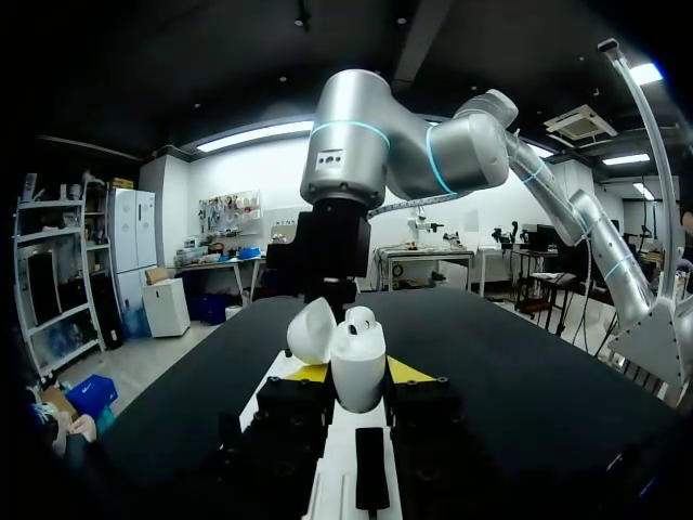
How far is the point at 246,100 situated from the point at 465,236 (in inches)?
132.55

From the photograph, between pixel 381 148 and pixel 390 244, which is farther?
pixel 390 244

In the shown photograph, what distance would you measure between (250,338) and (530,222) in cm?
422.3

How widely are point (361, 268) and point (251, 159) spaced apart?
3.568m

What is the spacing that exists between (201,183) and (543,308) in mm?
5384

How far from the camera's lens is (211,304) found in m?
2.326

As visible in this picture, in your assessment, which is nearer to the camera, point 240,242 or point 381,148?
point 381,148

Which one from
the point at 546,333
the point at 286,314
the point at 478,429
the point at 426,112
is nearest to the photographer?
the point at 478,429

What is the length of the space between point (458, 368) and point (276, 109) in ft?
10.997

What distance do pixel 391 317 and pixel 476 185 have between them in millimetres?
350

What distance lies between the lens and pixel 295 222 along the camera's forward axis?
3007 mm

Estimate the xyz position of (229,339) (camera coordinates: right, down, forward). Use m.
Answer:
(-0.269, 0.135, 0.392)

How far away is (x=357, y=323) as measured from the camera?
0.349 feet

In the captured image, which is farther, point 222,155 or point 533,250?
point 222,155

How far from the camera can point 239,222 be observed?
2.956 metres

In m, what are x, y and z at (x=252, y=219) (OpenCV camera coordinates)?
(-1.575, -0.768, 2.963)

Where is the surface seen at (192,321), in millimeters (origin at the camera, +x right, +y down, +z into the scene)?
(-2269, 646, 2383)

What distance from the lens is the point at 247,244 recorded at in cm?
299.9

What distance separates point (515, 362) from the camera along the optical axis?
271mm

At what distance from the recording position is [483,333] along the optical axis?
39.0cm

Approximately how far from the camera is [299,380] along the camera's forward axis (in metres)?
0.088

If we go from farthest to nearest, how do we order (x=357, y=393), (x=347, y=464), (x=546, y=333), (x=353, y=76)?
(x=546, y=333), (x=353, y=76), (x=347, y=464), (x=357, y=393)

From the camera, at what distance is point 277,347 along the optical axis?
0.374m
